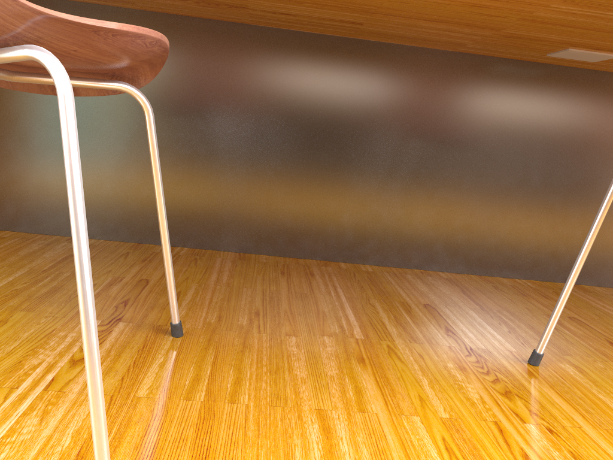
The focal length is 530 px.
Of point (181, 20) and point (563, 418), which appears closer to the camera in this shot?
point (563, 418)

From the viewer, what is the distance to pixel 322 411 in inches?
24.8

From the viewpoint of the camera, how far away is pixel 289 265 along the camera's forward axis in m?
1.30

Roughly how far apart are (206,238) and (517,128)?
0.84m

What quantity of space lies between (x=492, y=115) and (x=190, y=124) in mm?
754

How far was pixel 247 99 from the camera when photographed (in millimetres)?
1292

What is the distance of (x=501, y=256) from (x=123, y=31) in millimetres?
1194

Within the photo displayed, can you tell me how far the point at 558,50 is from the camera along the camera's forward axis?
115cm

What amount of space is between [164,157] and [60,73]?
2.97ft

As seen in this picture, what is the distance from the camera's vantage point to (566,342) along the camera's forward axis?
969 millimetres

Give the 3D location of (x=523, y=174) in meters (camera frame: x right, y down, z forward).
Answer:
(0.56, -0.14, 1.37)

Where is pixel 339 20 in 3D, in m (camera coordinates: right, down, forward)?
(0.07, -0.44, 1.10)

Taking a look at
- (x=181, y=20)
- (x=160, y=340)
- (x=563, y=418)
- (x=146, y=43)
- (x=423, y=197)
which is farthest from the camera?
(x=423, y=197)

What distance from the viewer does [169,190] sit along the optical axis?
132cm

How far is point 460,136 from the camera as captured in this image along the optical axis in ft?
4.41

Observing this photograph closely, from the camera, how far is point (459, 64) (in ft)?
4.30

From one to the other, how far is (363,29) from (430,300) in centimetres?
61

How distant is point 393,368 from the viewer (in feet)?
2.54

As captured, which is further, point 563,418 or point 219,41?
point 219,41

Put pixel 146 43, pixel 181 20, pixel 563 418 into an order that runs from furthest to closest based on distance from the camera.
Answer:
1. pixel 181 20
2. pixel 563 418
3. pixel 146 43

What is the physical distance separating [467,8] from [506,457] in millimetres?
701

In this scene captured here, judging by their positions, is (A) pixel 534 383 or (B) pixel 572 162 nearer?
(A) pixel 534 383

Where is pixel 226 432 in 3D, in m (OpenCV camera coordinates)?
(-0.08, 0.22, 0.56)
